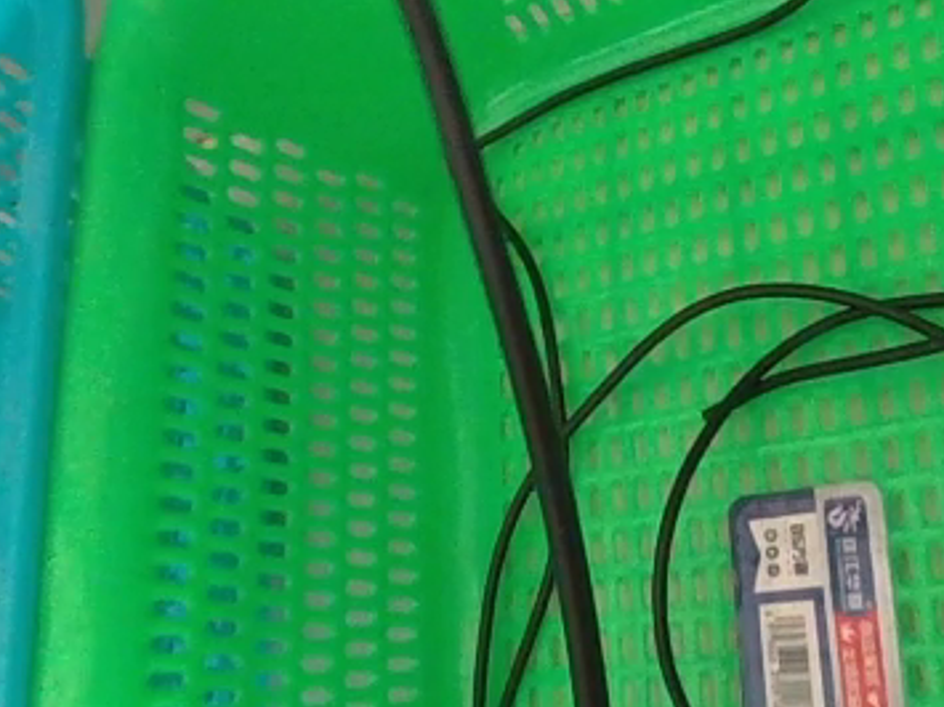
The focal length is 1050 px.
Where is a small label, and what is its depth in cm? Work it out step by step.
Position in the image: (817, 623)
Opposite edges: (741, 627), (892, 612)
Size in the image = √((892 - 741)² + (627 - 612)²) = 152 px
Physical size ≈ 3.3 cm
Distance = focal length · physical size / size in the image = 1050 · 3.3 / 152 = 22.8 cm
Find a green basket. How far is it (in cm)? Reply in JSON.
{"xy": [291, 461], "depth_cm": 24.6}
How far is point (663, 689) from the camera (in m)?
0.24
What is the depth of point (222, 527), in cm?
23.1
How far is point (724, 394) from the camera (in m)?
0.25
